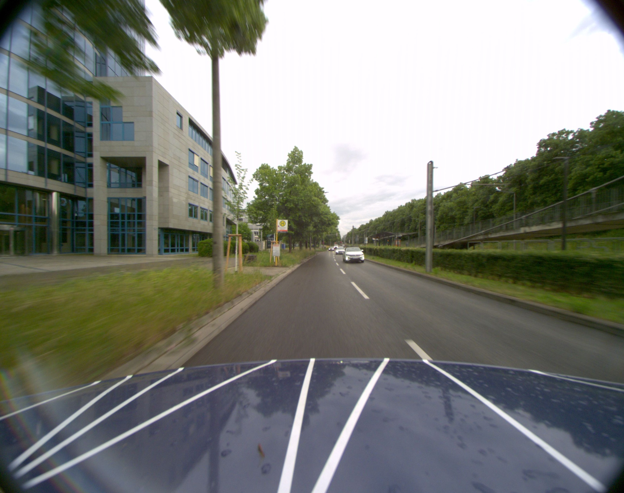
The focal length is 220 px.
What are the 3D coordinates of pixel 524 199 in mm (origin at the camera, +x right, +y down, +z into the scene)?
(39073, -9147, 40555)

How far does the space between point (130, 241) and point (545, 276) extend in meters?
34.7

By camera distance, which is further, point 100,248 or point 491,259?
point 100,248

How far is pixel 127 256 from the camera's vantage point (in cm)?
2289

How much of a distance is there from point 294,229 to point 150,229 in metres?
14.7

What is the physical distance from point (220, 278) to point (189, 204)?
27.2 metres

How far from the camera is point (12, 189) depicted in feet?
70.0

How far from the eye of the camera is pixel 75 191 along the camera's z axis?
79.5 feet

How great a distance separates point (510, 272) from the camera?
8083 millimetres

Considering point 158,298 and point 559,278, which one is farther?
point 559,278

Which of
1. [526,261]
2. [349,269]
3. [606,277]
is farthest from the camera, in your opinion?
[349,269]

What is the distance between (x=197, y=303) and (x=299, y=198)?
1911cm

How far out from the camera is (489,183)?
162 ft

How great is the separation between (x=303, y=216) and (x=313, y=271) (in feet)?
29.8

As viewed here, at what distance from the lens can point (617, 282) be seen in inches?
211

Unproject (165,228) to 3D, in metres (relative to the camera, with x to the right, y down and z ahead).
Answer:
(-17.38, -2.43, 25.83)

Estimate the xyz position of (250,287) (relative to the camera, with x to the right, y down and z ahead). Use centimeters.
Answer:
(-212, 131, 745)

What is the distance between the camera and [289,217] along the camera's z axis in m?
23.4

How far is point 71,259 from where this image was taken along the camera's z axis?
59.8 ft

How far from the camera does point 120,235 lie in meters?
30.4

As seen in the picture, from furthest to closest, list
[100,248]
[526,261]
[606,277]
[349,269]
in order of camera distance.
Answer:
[100,248] → [349,269] → [526,261] → [606,277]

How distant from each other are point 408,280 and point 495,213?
5498cm

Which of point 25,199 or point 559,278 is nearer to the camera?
point 559,278
